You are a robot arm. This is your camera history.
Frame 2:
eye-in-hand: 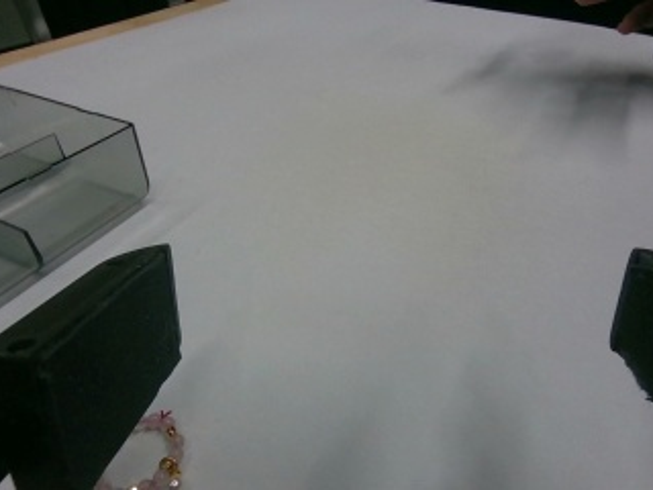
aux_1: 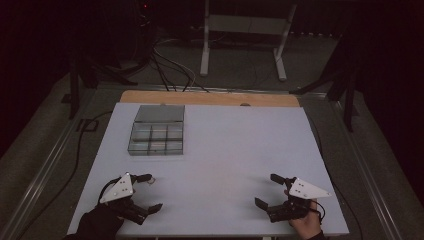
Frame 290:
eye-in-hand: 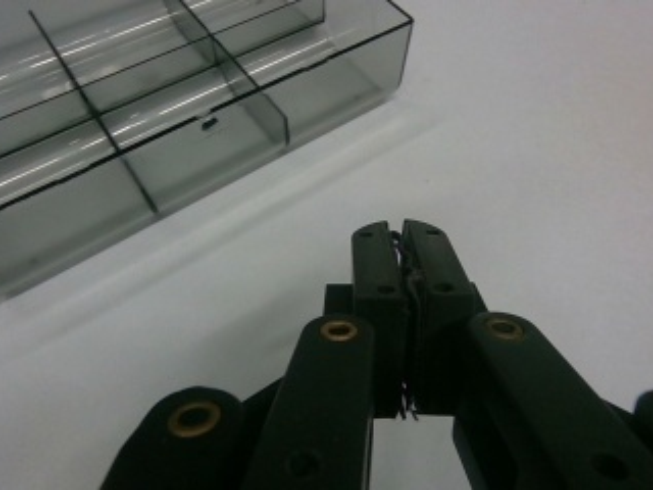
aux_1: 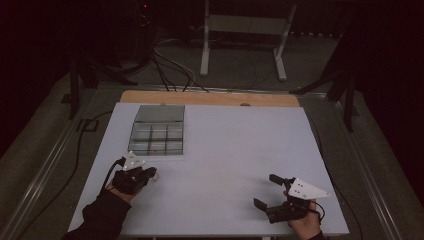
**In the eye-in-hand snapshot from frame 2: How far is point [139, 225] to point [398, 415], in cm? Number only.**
15.4

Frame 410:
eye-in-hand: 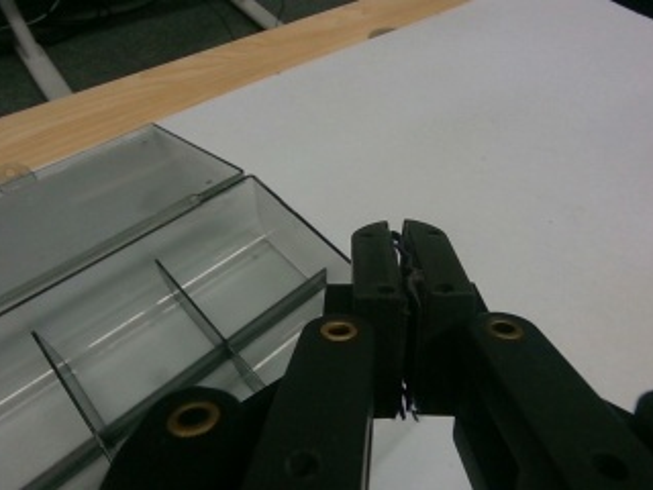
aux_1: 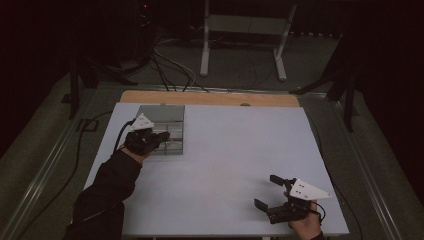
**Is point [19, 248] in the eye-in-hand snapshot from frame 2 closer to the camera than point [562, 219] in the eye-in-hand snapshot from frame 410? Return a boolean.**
True

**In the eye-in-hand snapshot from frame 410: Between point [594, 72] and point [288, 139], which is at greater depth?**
point [594, 72]

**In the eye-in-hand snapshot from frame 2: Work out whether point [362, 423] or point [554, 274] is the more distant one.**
point [554, 274]

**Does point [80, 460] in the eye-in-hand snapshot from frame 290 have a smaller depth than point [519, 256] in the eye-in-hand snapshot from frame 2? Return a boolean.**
True

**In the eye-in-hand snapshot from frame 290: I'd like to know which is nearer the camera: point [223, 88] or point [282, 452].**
point [282, 452]

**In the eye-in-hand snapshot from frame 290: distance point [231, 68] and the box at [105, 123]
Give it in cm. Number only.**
6.0

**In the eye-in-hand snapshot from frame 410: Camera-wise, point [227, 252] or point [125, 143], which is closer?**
point [227, 252]

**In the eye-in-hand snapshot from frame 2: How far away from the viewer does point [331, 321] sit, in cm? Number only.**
17.8

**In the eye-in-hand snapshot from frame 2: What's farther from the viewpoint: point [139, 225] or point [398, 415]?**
point [139, 225]

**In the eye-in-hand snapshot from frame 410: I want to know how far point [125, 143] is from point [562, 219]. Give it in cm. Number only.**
29.6

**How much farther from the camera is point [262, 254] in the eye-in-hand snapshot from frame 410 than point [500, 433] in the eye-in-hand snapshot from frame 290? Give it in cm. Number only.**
19.7

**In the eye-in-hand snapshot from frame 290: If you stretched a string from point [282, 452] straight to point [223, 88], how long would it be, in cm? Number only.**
18.9

